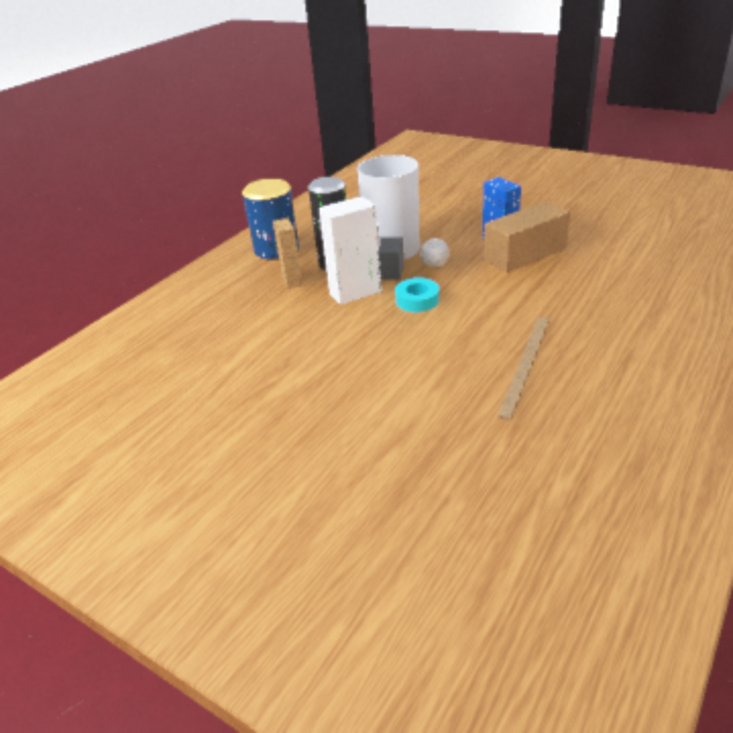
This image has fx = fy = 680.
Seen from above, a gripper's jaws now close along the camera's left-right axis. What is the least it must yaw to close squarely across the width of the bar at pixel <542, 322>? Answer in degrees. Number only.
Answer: 27
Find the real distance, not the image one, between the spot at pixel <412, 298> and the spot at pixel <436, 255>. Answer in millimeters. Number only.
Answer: 110
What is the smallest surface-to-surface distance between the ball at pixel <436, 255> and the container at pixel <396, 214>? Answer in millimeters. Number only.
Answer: 27
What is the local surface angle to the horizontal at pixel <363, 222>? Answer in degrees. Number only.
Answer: 90
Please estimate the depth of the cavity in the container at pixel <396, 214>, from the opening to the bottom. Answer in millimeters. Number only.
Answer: 127
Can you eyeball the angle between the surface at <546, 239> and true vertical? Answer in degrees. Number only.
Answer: 0
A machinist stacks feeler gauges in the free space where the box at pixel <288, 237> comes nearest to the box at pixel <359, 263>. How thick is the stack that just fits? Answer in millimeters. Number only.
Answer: 50
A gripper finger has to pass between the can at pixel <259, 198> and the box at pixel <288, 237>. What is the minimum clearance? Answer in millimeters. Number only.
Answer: 56
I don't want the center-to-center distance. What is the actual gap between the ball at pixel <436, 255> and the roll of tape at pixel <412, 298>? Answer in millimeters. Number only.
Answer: 51
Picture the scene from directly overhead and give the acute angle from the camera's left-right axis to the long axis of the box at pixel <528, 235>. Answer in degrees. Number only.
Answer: 32
